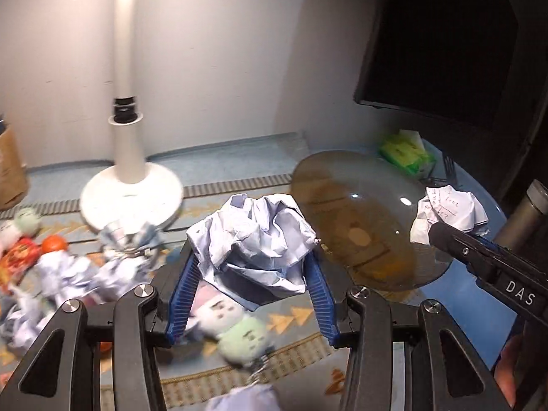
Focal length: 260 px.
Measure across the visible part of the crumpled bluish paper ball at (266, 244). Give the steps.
Real size ≈ 5.0 cm
Opposite edges: (199, 269), (311, 228)
Size in the image = sqrt((311 - 199)^2 + (269 - 228)^2) = 119 px
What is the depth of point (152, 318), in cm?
6.6
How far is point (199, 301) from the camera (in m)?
0.23
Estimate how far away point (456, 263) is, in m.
0.33
